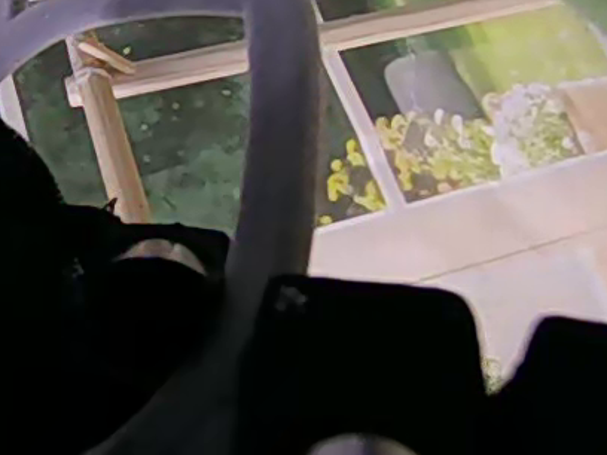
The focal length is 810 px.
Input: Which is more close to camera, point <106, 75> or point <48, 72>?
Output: Point <106, 75>
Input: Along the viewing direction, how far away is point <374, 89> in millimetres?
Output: 572 mm
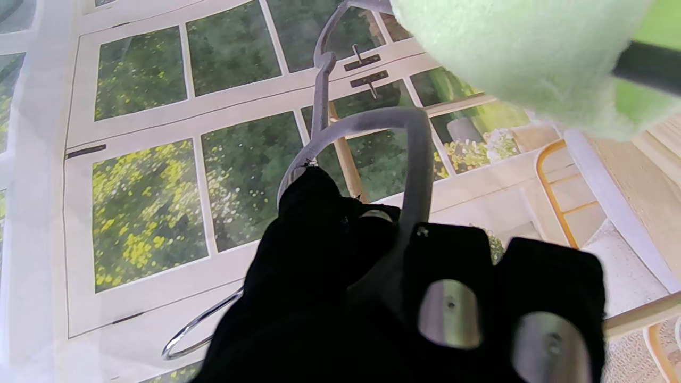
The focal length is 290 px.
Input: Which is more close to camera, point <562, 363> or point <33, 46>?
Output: Point <562, 363>
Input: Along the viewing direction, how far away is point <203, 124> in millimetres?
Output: 537 mm
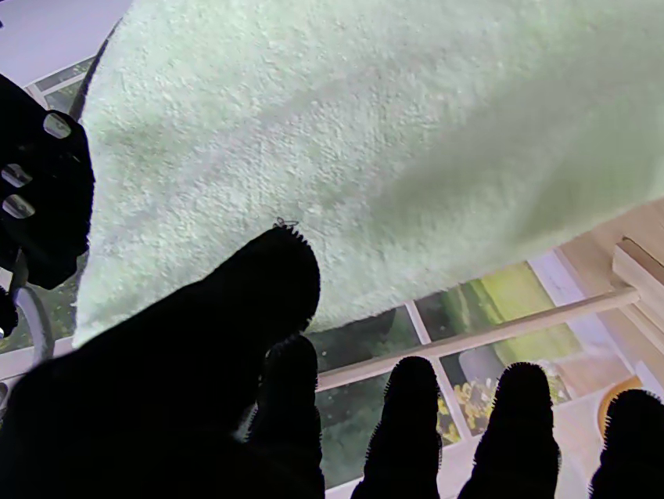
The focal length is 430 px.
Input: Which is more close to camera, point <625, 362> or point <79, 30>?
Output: Point <625, 362>
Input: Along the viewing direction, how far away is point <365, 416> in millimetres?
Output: 493 mm
